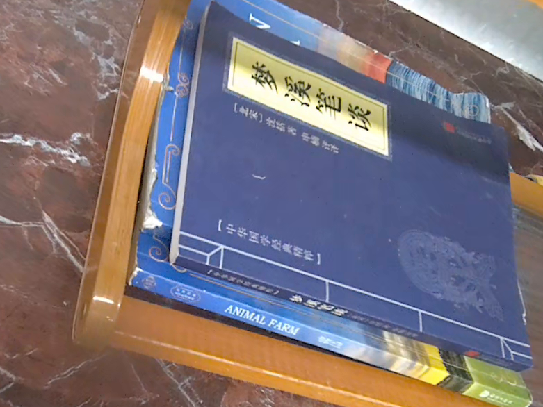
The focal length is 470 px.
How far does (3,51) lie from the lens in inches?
9.21

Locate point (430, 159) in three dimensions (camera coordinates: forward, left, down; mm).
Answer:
(280, -78, -19)

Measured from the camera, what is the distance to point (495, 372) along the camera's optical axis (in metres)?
0.26

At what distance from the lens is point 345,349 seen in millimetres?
214

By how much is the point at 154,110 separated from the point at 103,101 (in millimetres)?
69

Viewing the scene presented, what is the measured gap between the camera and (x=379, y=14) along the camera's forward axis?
0.48 m

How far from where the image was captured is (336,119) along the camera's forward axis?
257mm

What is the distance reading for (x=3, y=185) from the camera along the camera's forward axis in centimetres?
19.4

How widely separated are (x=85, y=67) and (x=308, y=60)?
0.12 metres

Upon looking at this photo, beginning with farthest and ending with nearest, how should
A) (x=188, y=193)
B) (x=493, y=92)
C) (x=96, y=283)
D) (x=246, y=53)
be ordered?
(x=493, y=92)
(x=246, y=53)
(x=188, y=193)
(x=96, y=283)

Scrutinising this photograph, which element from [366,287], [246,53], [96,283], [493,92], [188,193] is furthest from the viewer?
[493,92]

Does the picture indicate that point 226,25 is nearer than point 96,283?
No

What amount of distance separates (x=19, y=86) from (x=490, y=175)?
0.26 meters

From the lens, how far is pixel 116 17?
294 mm

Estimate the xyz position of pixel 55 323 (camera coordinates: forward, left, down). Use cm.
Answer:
(17.5, 8.8, 4.5)

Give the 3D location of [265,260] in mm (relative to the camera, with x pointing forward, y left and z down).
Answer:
(191, 3, 22)

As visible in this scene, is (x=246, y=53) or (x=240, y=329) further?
(x=246, y=53)

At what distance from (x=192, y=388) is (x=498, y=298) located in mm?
158

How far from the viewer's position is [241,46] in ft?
0.80

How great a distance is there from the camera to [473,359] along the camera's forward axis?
25.4 cm

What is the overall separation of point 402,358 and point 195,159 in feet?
0.41

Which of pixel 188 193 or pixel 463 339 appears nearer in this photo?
pixel 188 193

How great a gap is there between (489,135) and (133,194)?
218 millimetres
